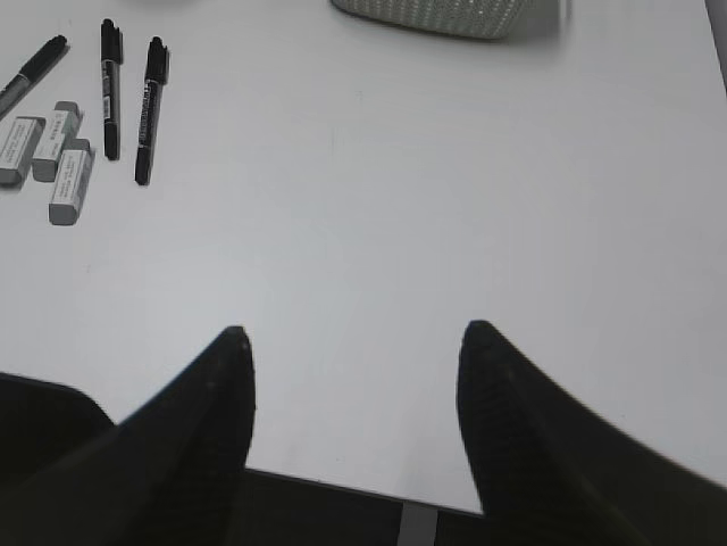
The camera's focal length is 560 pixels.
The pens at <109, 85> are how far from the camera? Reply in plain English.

The distance between the camera and the pens at <109, 85> comes out to 418 mm.

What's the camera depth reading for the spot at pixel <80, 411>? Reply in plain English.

In this image, the depth of the spot at pixel <80, 411> is roughly 310 mm.

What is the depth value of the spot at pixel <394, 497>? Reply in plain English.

From the look of it, the spot at pixel <394, 497> is 305 mm from the camera.

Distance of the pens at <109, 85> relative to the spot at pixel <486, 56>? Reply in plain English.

Measured point to point, the spot at pixel <486, 56> and the pens at <109, 85> are 306 mm apart.

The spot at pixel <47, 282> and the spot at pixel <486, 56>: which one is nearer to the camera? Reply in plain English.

Checking the spot at pixel <47, 282> against the spot at pixel <486, 56>, the one with less depth is the spot at pixel <47, 282>.

